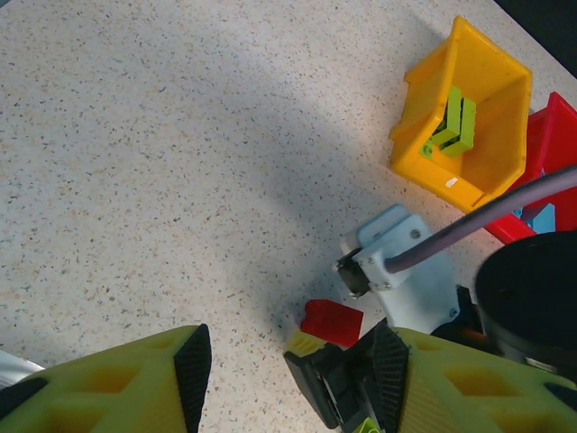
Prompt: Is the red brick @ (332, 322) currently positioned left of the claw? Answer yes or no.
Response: no

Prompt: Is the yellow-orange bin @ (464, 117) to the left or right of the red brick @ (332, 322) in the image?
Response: right

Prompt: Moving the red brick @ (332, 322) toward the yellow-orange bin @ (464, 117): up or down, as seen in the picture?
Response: up

